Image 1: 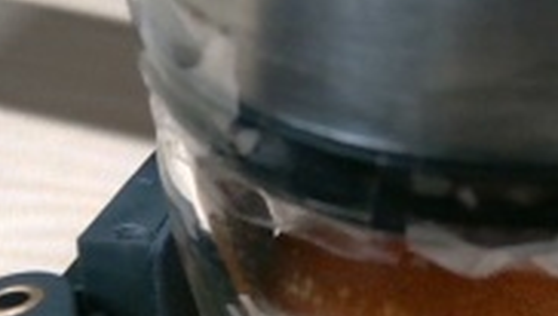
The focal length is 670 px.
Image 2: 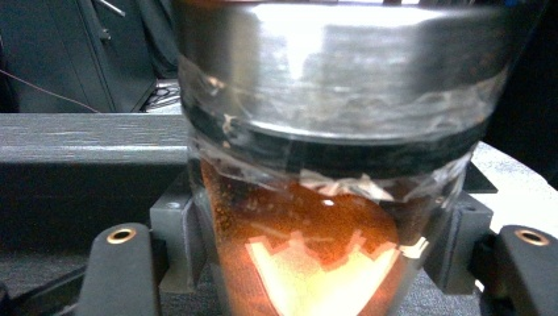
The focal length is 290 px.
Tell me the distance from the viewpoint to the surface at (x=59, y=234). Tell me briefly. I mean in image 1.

The depth is 29 centimeters.

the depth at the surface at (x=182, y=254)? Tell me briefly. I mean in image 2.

The depth is 8 centimeters.

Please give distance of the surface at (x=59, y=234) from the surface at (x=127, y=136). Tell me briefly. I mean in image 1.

Around 6 centimeters, point to point.

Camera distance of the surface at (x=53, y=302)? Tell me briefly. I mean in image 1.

Depth: 7 centimeters.

